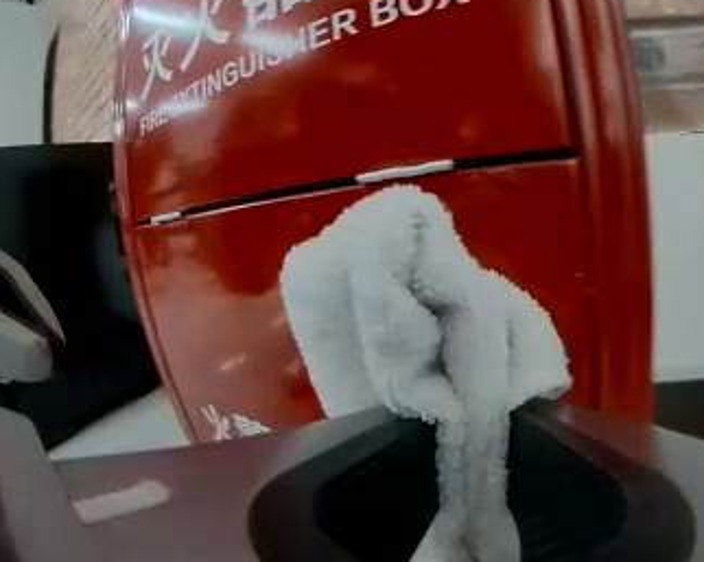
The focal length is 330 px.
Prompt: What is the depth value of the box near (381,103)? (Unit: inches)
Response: Around 4.3 in.

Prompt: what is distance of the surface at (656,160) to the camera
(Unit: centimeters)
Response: The camera is 20.3 cm from the surface at (656,160).

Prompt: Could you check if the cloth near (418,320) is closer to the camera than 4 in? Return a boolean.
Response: True

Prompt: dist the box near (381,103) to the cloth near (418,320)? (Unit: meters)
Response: Approximately 0.078 m.

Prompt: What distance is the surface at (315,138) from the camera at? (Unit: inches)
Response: The surface at (315,138) sits about 5.1 in away.

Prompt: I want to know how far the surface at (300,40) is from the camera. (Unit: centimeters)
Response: About 12.2 cm.

